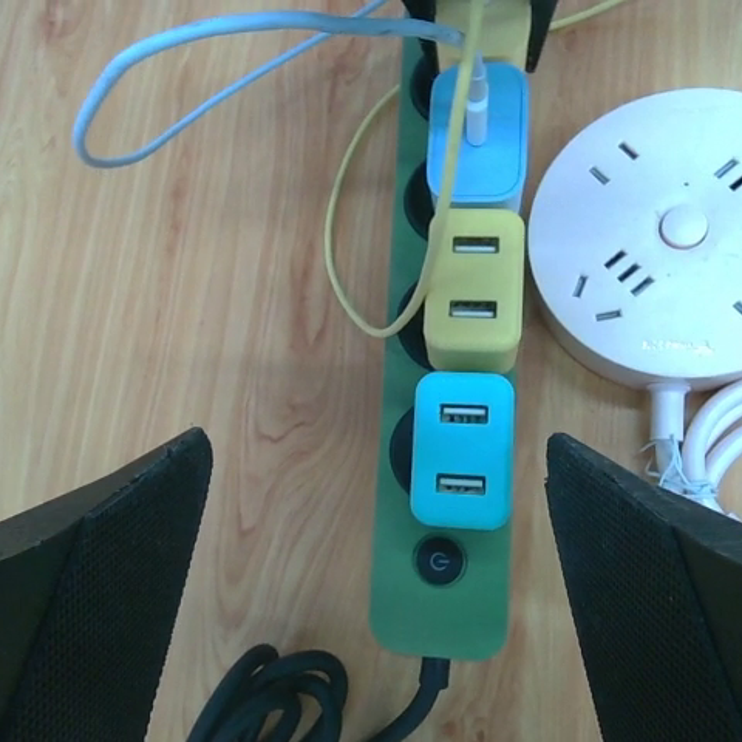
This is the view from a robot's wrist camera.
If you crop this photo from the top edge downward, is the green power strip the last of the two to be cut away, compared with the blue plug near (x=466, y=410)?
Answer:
yes
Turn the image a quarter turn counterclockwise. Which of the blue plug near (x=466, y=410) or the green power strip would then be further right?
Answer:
the green power strip
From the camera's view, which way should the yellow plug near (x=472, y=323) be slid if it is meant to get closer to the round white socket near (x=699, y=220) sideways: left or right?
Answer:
right
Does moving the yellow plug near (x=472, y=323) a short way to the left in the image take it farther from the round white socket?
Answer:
yes
